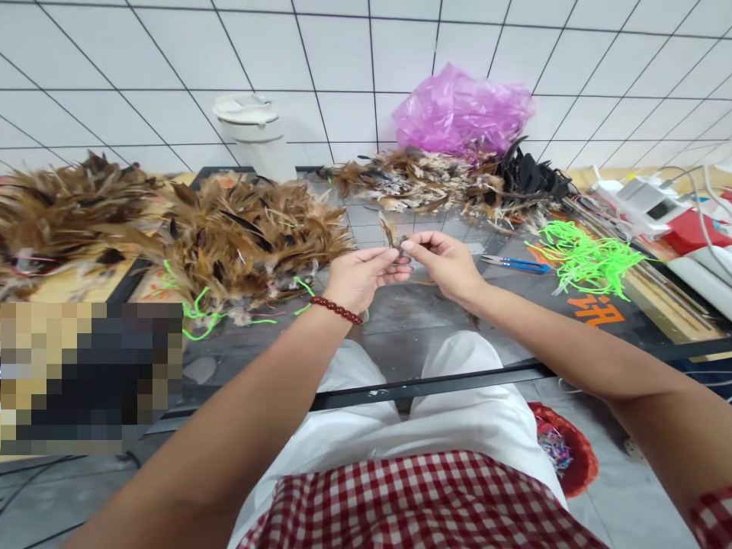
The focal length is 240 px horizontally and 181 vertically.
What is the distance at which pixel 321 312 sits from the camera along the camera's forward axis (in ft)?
0.847

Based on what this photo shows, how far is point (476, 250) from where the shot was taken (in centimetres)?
96.1

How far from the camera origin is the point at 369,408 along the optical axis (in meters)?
0.459

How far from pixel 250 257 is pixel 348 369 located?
16.67 inches

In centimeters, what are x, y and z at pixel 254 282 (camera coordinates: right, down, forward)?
(-12.8, 1.2, 31.4)

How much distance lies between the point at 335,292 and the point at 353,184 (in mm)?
358

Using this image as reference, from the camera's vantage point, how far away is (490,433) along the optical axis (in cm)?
33.8

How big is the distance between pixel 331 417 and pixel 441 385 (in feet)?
0.997

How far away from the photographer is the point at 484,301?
24.3 centimetres

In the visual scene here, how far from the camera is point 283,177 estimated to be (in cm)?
50.1

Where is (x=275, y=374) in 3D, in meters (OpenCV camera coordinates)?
(-0.074, 0.113, 0.221)

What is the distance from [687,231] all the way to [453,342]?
21.56 inches

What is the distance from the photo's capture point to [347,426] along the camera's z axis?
421 mm

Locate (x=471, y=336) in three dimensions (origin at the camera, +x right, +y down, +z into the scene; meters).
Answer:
(0.261, 0.202, 0.550)

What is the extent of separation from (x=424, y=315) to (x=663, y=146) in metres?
1.029

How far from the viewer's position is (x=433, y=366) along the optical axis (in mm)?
570

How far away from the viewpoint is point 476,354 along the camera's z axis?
1.629 ft
